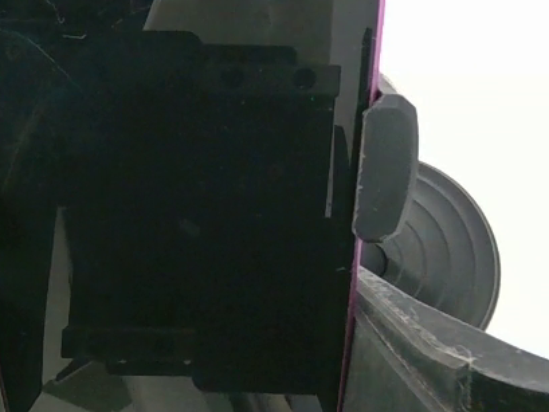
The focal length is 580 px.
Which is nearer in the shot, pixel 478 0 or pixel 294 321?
pixel 294 321

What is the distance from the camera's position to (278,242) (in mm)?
102

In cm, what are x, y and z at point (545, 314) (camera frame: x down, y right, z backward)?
(4.7, 11.7, -27.5)

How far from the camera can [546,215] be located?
28.3cm

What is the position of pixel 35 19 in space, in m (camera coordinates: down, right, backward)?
(-0.029, -0.037, -0.084)

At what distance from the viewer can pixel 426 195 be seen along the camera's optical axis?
0.290 metres

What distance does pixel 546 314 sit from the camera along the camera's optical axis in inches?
10.81

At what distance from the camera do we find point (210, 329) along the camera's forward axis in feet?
0.349

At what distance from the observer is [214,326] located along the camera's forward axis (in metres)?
0.106

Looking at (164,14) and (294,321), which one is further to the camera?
(294,321)

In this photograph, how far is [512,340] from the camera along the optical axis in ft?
0.908

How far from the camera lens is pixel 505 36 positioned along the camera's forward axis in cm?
30.4

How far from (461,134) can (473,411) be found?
245 millimetres

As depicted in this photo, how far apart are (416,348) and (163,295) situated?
4.3cm

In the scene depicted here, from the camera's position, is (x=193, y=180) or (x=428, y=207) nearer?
(x=193, y=180)

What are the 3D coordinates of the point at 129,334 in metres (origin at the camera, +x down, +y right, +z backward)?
(0.024, -0.027, -0.105)

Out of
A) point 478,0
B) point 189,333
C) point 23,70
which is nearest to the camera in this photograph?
point 23,70

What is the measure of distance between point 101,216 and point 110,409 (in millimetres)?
41

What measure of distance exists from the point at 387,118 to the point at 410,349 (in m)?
0.036

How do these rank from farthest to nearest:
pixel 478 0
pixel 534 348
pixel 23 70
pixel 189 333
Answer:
1. pixel 478 0
2. pixel 534 348
3. pixel 189 333
4. pixel 23 70

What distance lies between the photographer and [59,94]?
8.8 cm

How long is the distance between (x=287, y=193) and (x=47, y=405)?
0.063 meters

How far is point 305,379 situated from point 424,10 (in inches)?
10.13
